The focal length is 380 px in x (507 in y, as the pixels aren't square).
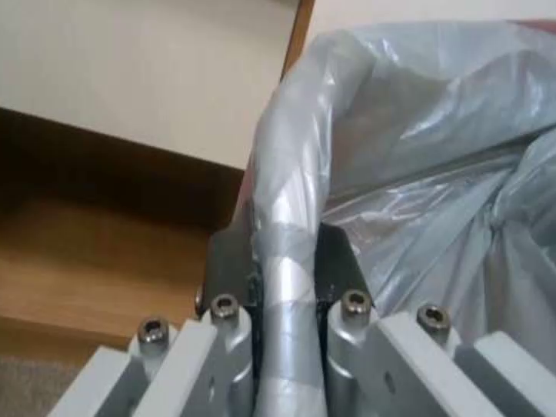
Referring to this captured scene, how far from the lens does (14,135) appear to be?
0.619 metres

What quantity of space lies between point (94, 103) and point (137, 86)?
0.044 m

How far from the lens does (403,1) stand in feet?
2.295

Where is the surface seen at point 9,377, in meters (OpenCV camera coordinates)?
(-0.345, 0.164, 0.453)

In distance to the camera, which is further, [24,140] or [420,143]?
[24,140]

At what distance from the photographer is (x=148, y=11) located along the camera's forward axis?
31.8 cm

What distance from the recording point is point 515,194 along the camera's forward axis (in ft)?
0.539

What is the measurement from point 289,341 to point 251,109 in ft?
0.976

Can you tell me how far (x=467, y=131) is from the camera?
6.17 inches

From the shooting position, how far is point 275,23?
1.125 feet

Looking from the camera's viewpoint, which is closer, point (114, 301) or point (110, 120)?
point (110, 120)

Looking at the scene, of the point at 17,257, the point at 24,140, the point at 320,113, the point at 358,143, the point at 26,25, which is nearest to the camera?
the point at 320,113

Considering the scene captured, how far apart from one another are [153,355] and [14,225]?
0.570 meters

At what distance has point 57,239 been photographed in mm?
538

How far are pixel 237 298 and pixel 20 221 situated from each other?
1.883ft

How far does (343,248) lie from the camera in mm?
118

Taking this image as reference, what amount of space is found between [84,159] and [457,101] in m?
0.673

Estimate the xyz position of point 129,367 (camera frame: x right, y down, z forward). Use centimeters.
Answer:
(-3.3, 2.6, 8.0)

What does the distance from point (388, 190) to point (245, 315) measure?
0.094 m

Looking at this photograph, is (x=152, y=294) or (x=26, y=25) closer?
(x=26, y=25)

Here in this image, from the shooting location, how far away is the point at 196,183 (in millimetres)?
724

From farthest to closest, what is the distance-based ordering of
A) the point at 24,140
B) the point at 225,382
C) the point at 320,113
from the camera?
the point at 24,140 > the point at 320,113 > the point at 225,382

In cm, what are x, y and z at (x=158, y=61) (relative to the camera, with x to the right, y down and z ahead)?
(-11.1, -10.2, 33.8)
